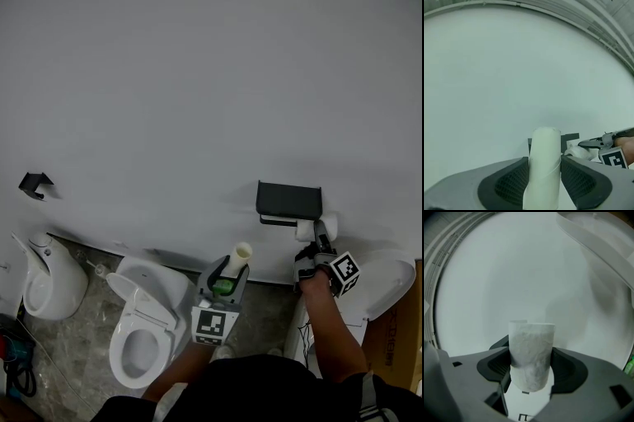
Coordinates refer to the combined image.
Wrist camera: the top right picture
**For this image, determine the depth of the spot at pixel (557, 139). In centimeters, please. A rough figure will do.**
about 10 centimeters

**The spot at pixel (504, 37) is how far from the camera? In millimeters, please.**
about 495 millimeters

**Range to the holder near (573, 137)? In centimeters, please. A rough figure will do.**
about 25 centimeters

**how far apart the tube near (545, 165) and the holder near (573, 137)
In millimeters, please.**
about 210 millimeters

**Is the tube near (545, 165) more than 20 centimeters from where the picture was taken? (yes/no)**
no

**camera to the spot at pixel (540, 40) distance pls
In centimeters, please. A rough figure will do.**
about 58 centimeters

